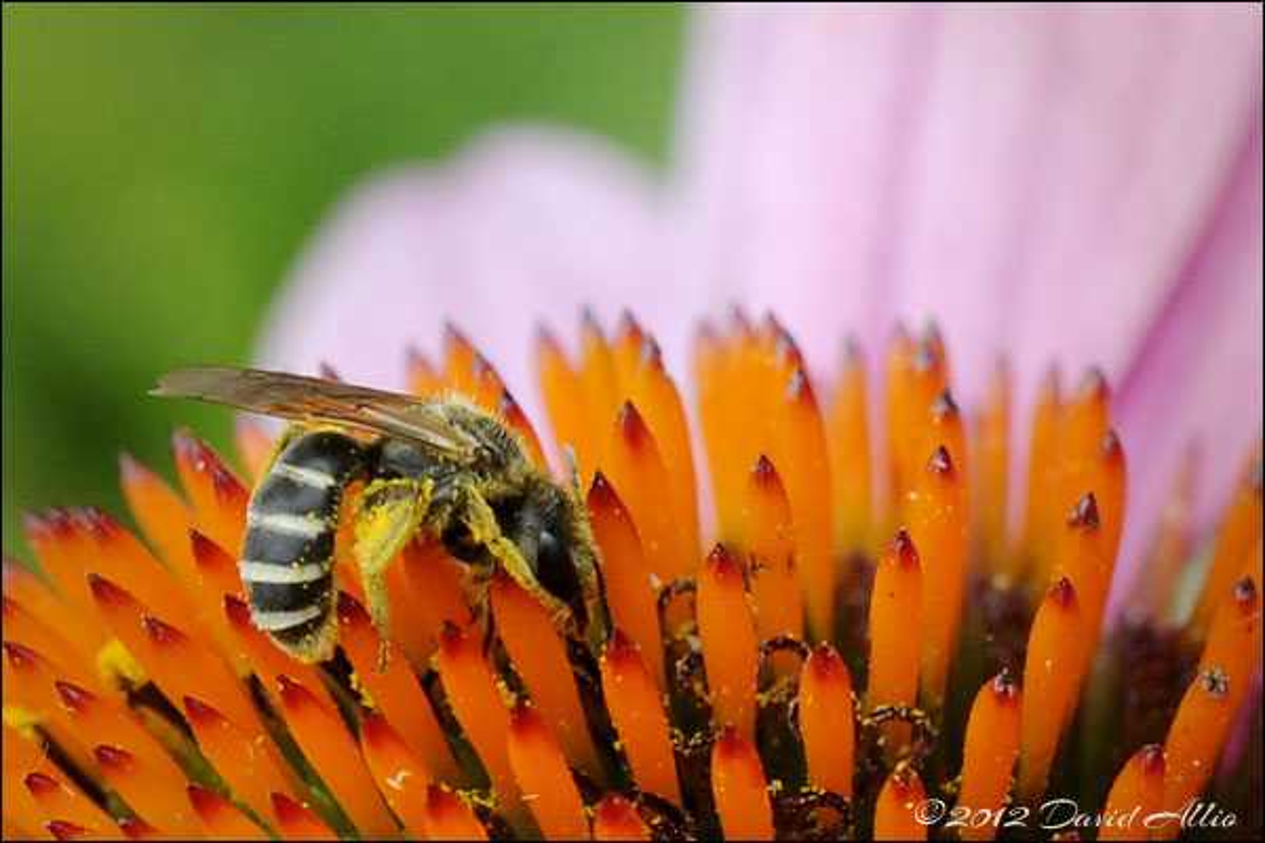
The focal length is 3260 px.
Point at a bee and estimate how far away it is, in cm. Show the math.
Pixel: (393, 502)
Endpoints: (152, 393), (595, 553)
Apparent size = sqrt((595 - 152)^2 + (553 - 393)^2) = 471 px
Real size ≈ 1.2 cm
Distance = focal length * real size / apparent size = 3260 * 1.2 / 471 = 8.3 cm
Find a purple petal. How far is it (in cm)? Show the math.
Pixel: (481, 262)
Endpoints: (266, 325), (658, 220)
Apparent size = sqrt((658 - 266)^2 + (325 - 220)^2) = 406 px
Real size ≈ 1.5 cm
Distance = focal length * real size / apparent size = 3260 * 1.5 / 406 = 12.0 cm
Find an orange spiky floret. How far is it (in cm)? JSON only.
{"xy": [939, 565], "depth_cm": 8.4}
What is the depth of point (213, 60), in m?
0.12
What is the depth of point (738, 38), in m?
0.11
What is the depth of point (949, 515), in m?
0.08
